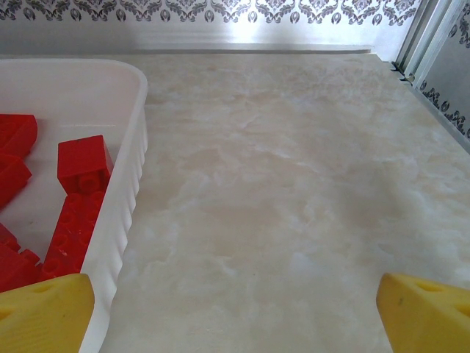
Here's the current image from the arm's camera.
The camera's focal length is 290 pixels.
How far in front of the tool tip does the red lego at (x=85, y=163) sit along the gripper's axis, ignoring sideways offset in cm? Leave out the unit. 11.6
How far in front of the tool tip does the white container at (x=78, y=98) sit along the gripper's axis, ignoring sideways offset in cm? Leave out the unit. 19.0
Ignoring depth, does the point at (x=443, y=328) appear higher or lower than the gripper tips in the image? lower
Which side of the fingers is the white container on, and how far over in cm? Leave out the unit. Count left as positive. +13.7
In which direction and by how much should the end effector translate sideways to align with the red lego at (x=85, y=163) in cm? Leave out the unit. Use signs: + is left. +10.4
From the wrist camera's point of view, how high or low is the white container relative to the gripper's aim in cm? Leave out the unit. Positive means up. +2.7
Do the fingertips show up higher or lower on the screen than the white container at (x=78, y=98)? lower
